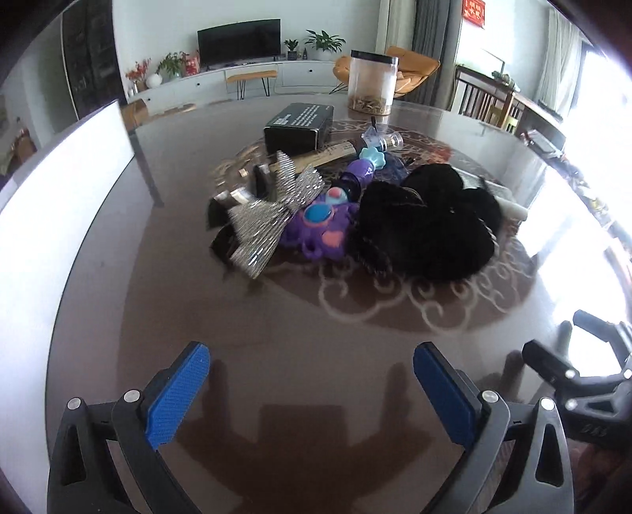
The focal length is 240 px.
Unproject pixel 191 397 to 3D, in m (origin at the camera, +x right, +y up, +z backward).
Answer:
(-0.049, -0.051, -0.083)

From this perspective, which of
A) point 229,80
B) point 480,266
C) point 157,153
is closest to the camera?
point 480,266

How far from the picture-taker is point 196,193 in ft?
0.603

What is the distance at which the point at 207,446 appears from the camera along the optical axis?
8.4 cm

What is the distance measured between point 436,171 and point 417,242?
6.1 cm

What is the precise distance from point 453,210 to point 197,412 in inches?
6.77

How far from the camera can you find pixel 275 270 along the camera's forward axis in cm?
14.0

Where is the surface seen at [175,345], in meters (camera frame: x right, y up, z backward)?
(-0.071, -0.037, -0.111)

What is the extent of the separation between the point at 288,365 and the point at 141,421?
7.2 cm

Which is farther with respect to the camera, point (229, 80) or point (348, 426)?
point (229, 80)

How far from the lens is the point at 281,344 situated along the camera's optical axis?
115mm

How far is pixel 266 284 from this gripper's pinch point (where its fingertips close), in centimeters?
3.8

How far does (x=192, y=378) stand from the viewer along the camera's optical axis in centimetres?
8.6

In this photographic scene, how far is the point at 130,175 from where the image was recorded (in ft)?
0.704

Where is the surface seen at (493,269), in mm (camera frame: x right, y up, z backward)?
(141, 4, -148)

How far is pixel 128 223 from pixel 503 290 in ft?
1.000

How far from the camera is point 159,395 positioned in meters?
0.063

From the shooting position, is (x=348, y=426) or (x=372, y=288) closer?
(x=348, y=426)

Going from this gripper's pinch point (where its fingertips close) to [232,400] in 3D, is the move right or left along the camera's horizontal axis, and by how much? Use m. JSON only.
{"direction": "left", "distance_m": 0.036}

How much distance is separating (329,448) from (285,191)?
5.14 inches

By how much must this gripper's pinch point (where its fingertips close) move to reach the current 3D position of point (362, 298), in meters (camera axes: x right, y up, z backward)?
(0.029, 0.022, -0.001)

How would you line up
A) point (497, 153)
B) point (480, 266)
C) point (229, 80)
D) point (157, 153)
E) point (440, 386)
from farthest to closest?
point (229, 80), point (497, 153), point (157, 153), point (480, 266), point (440, 386)

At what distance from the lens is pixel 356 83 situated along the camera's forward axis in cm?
30.6

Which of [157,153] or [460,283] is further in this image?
[157,153]

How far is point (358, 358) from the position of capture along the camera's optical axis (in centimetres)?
11.2

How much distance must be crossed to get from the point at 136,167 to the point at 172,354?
25.5 cm

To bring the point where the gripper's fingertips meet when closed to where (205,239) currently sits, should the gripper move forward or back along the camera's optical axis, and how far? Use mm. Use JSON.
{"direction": "forward", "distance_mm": 23}
